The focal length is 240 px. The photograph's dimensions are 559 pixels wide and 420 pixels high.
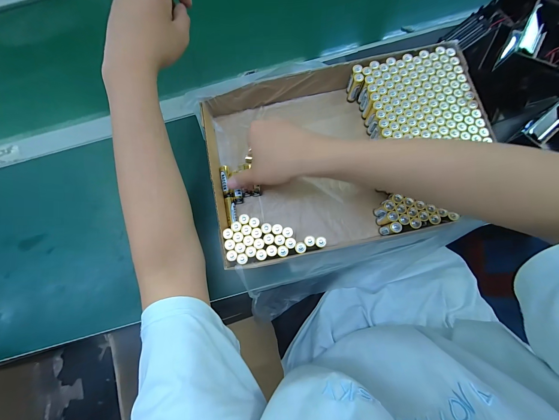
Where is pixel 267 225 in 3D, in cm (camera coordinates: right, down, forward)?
(-1.5, 2.1, 31.2)

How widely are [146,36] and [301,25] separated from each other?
837 mm

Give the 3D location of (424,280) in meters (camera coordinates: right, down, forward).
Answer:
(0.233, 0.113, 0.388)

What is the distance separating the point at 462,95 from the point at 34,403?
0.999 meters

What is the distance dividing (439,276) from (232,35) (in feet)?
3.686

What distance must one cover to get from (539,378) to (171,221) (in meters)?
0.364

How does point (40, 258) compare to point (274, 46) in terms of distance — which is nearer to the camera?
point (40, 258)

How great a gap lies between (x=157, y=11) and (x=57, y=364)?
77.5 cm

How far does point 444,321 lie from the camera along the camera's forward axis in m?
0.360

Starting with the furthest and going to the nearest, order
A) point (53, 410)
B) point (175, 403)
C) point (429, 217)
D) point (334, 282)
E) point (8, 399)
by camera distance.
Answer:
point (53, 410) > point (8, 399) > point (334, 282) > point (429, 217) > point (175, 403)

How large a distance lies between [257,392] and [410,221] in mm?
273

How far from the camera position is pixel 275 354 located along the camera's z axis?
47.2 centimetres

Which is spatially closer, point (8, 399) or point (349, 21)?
point (8, 399)

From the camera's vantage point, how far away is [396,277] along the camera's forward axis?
0.397 metres

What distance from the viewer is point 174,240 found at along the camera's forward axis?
0.956 ft

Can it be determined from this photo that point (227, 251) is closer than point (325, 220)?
Yes

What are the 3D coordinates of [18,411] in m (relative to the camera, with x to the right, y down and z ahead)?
(-0.540, 0.416, 0.500)

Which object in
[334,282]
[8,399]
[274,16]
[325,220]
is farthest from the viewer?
[274,16]

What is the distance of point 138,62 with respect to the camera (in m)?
0.272

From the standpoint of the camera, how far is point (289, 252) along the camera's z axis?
12.03 inches

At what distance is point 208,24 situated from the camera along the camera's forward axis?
38.37 inches

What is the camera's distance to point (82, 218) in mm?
408

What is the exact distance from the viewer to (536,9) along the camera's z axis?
30.6cm
